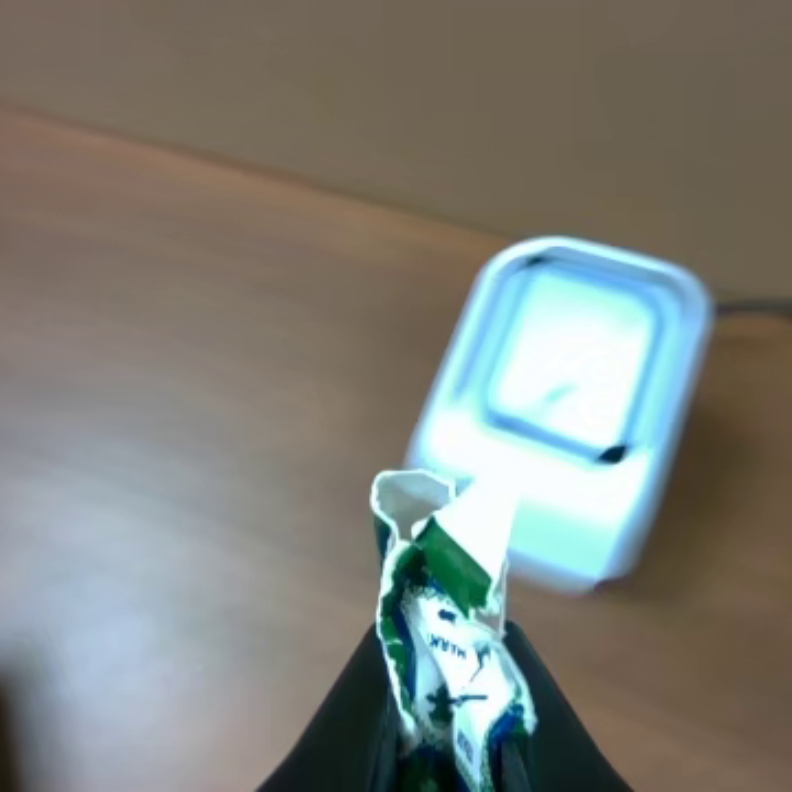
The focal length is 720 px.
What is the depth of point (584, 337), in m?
0.296
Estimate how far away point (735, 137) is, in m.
0.337
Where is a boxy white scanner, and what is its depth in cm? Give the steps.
Position in the image: (553, 416)
Edge pixels: (440, 368), (676, 446)
Span in the image = √((676 - 440)² + (446 - 368)²) = 249 px
Physical span ≈ 10.2 cm
Depth = focal length · physical span / span in the image = 720 · 10.2 / 249 = 29.5 cm
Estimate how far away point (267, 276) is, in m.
0.437
